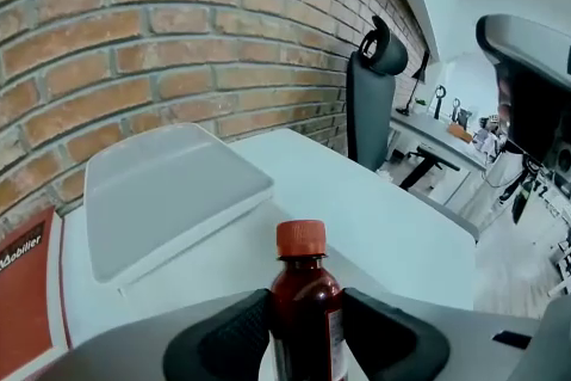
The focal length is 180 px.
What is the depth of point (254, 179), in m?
0.207
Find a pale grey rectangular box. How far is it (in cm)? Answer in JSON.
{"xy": [169, 197], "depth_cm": 16.2}
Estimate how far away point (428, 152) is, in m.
0.748
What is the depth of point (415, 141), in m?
2.103
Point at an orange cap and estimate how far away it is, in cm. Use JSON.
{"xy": [302, 239], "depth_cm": 10.4}
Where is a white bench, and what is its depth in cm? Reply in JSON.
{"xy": [397, 223], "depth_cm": 29.9}
